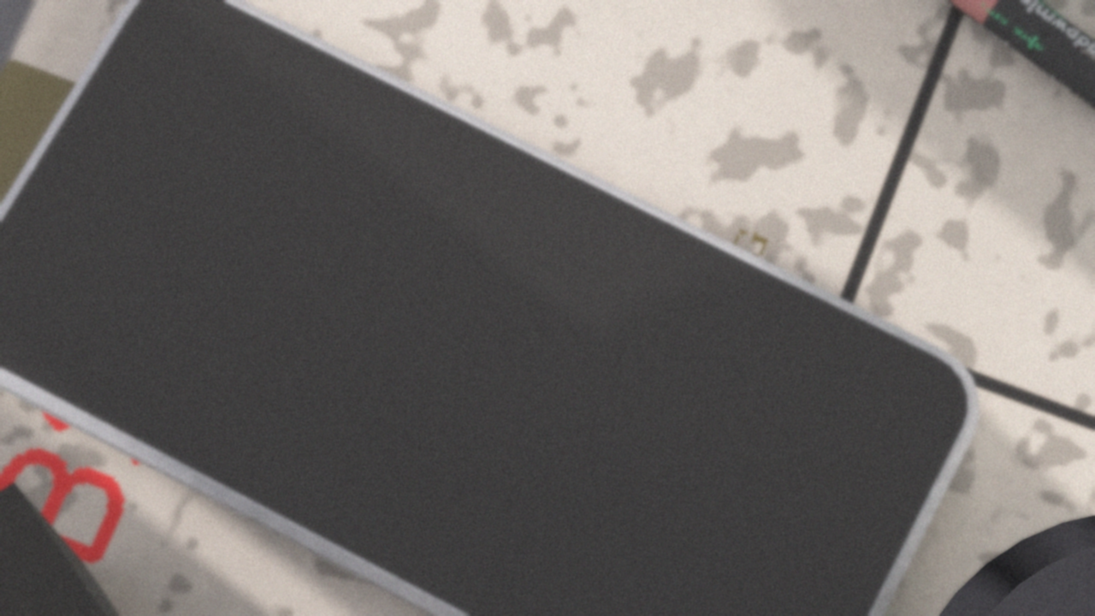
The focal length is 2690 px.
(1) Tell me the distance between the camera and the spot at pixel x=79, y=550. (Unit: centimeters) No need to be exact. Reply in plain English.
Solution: 42 cm.
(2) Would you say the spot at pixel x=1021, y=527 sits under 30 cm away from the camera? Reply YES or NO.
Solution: NO
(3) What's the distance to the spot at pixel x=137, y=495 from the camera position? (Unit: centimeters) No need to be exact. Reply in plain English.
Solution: 42 cm, roughly.
